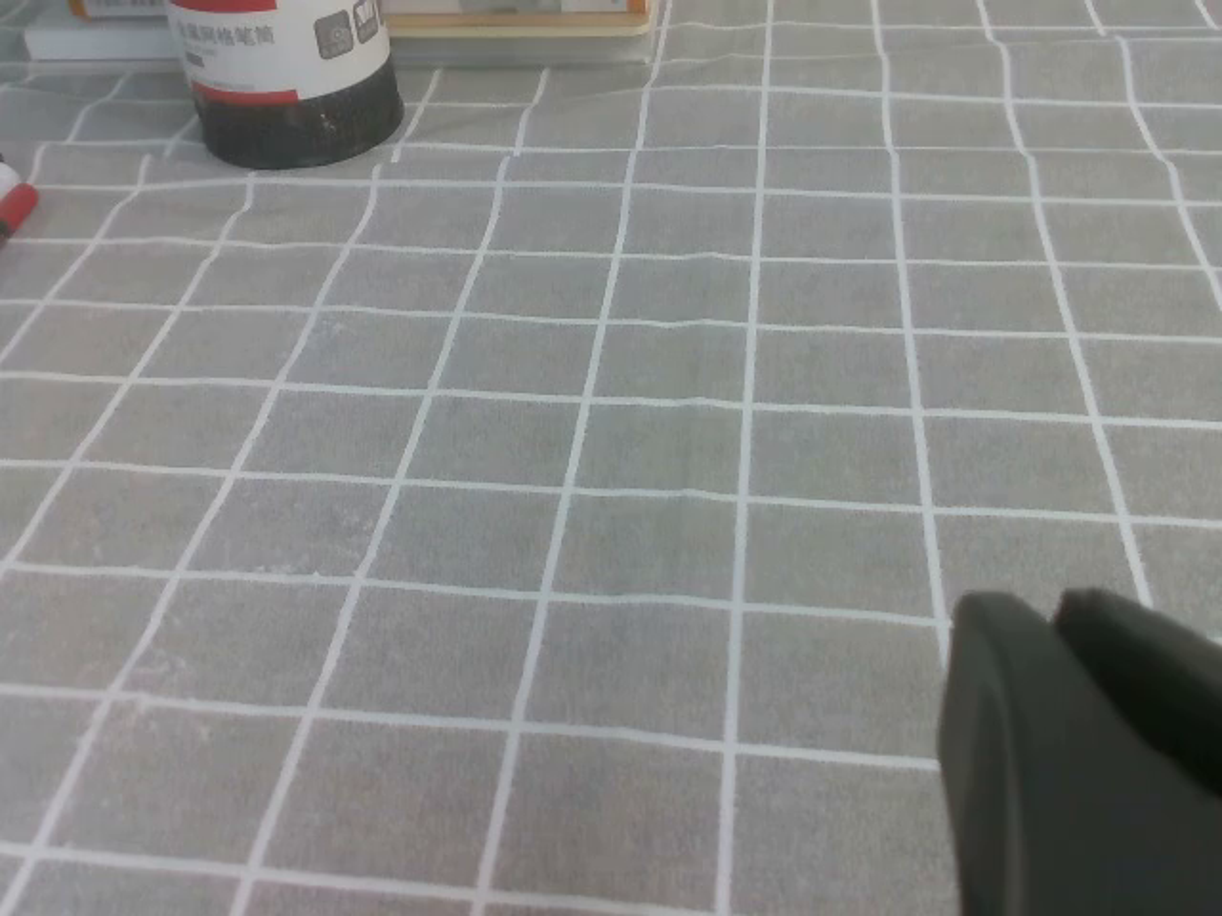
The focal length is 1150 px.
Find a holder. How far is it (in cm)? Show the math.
Position in the image: (283, 79)
Opposite edges: (188, 84), (396, 84)
Apparent size = 396 - 188 = 208 px
Actual size ~ 8.1 cm
Distance from the camera = focal length * actual size / apparent size = 1150 * 8.1 / 208 = 44.8 cm
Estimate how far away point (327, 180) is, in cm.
45.6
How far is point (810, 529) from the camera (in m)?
0.304
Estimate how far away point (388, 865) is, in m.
0.241
